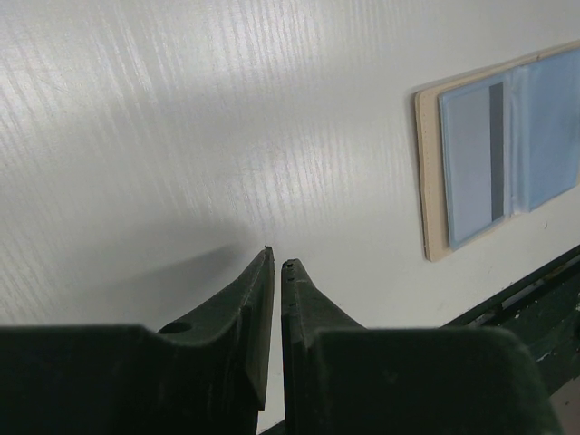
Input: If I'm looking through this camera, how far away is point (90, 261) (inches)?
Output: Maybe 5.5 inches.
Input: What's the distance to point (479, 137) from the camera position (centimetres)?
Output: Estimated at 20.8 centimetres.
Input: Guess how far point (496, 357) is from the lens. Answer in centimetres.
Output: Depth: 3.2 centimetres.
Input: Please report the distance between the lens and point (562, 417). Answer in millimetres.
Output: The depth is 368 millimetres.
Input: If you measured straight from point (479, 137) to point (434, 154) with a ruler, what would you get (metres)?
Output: About 0.034 metres apart.
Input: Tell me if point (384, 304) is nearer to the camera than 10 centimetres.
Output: No.
